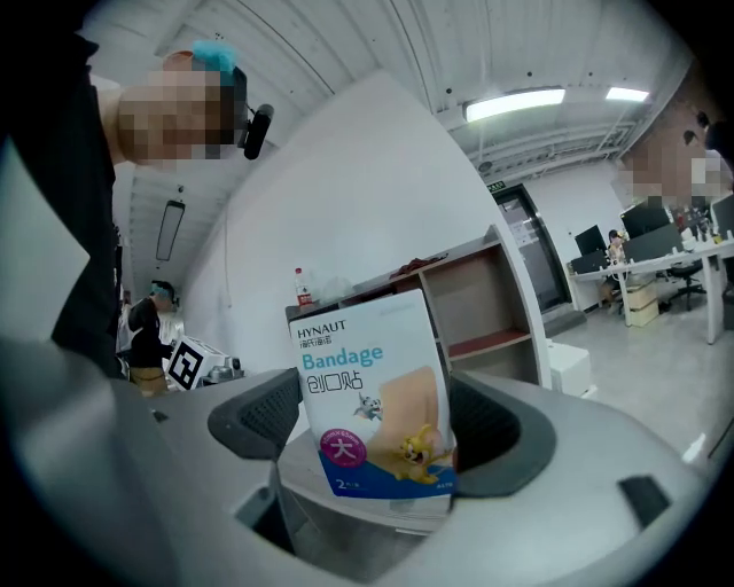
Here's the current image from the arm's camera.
Q: What's the length of the vector from the spot at <475, 240> to the bandage box at <369, 391>, in centimeters? Just the number.
A: 65.2
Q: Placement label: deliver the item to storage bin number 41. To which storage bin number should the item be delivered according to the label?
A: The item should be delivered to storage bin number 41.
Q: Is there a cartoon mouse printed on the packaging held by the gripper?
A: Yes, there is.
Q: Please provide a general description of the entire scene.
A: A gripper holds a packaged item in front of a shelving unit in a white-walled indoor workspace. Several people are present, and desks with monitors stand on the right side beneath bright ceiling lights. The view is strongly curved, as if taken through a wide-angle lens.
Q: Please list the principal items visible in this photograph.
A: Bandage box, gripper, shelving unit, bottle, desks, monitors, office chair, door, ceiling lights, people.
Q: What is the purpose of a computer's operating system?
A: An operating system manages a computer's hardware and provides services that allow other programs to run.
